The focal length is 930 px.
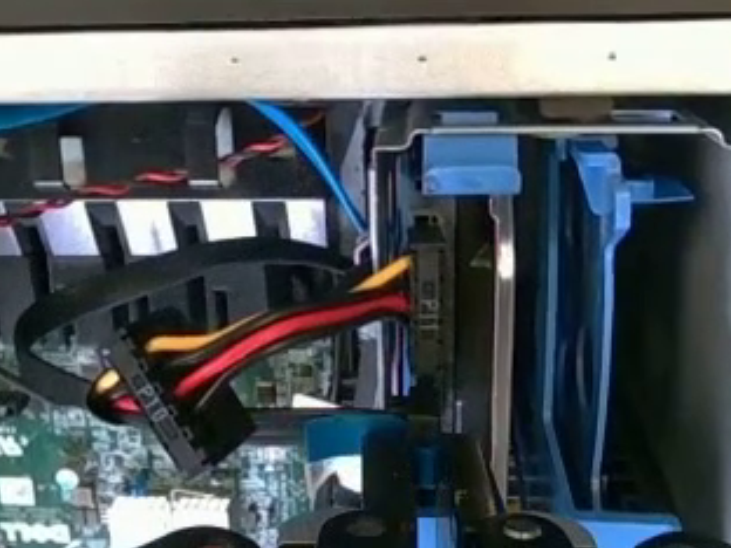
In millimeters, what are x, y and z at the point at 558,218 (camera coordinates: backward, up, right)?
(-202, 12, 42)

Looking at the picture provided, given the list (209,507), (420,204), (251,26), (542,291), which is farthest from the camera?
(209,507)

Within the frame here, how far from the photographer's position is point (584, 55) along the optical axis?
0.444 feet

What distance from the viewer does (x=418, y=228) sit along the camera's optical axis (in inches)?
6.57

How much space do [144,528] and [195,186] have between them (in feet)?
0.59

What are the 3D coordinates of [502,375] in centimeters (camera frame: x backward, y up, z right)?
(-17.8, -1.9, 2.6)

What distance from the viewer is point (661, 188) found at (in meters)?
0.19

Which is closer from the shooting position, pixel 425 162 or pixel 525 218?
pixel 425 162

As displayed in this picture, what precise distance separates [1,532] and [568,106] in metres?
0.30

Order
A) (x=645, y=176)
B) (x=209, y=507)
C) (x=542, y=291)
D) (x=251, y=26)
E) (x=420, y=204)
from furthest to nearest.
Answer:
(x=209, y=507), (x=542, y=291), (x=645, y=176), (x=420, y=204), (x=251, y=26)

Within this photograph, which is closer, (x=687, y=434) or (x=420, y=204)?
(x=420, y=204)

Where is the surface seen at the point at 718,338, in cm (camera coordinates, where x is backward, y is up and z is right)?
(-19.8, -1.3, 7.5)

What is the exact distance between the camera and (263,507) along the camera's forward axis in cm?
34.7

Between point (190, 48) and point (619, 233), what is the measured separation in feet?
0.28

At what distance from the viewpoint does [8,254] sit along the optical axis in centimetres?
23.5

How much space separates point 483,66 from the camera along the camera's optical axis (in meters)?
0.14

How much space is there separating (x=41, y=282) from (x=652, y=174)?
6.06 inches

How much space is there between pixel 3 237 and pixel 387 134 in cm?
12.0

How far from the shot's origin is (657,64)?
0.14m

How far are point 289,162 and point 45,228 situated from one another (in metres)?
0.07

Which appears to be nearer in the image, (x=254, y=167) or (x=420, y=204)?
(x=420, y=204)

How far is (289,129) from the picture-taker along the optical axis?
0.20 metres

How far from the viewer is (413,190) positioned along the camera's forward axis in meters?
0.17
